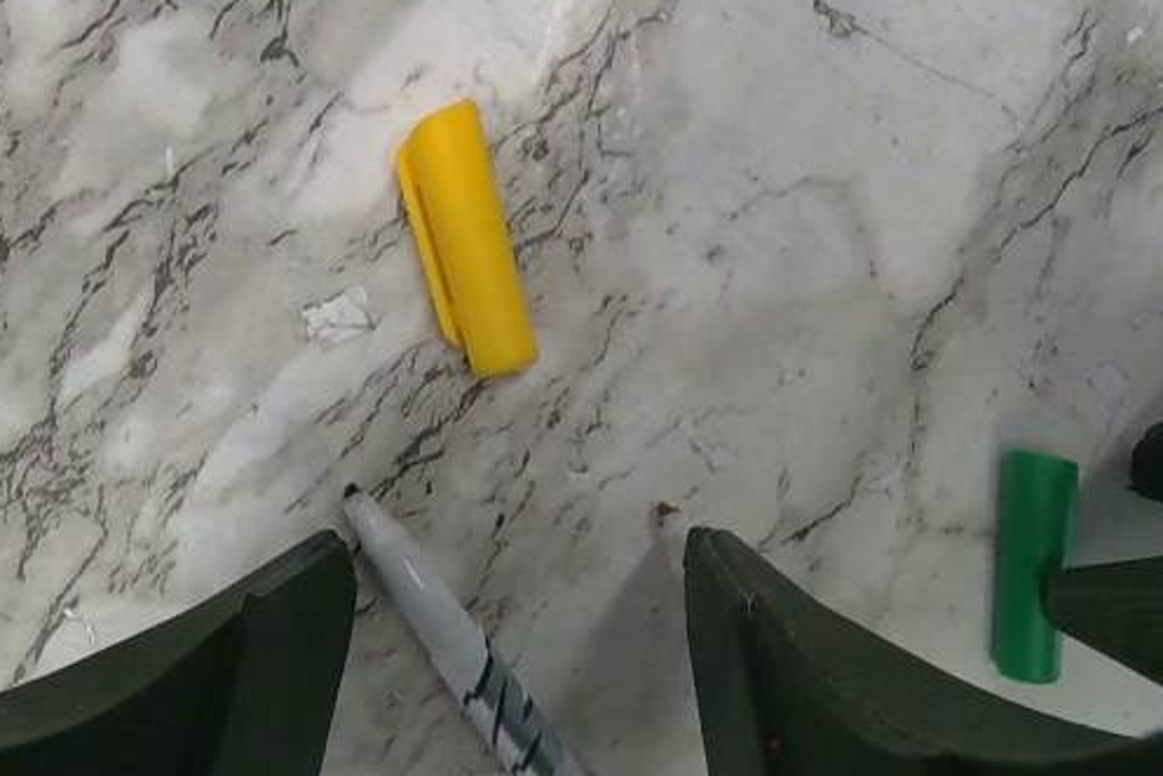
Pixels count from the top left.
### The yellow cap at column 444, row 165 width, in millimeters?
~15 mm

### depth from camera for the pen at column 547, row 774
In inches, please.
~6.3 in

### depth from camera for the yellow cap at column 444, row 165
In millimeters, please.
~140 mm

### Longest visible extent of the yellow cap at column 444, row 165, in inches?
~1.6 in

